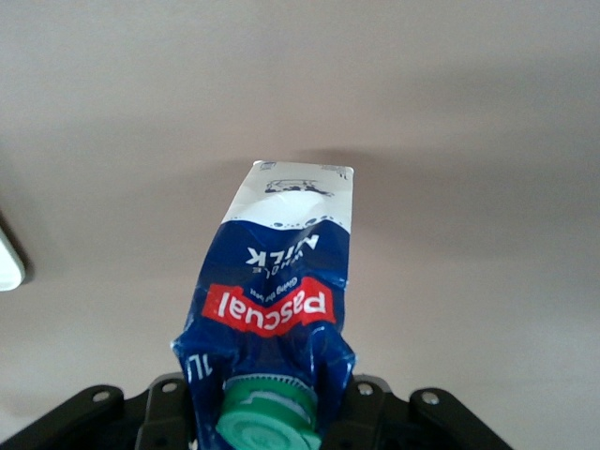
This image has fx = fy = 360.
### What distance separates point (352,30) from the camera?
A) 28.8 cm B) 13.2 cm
A)

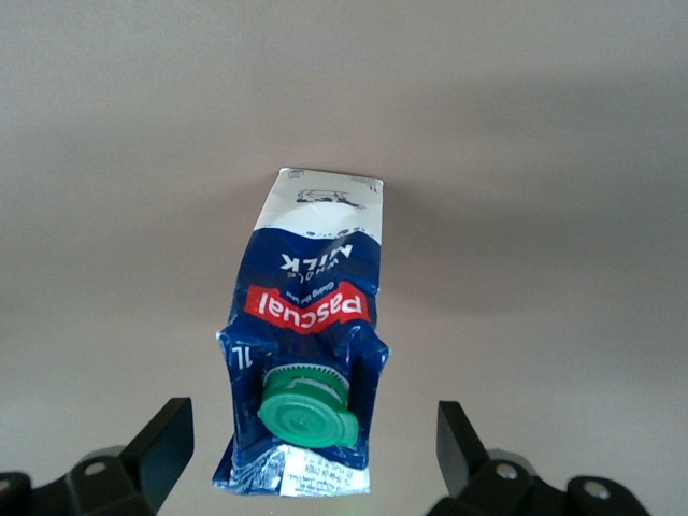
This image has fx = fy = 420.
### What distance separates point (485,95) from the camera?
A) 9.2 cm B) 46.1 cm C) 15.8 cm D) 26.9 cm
D)

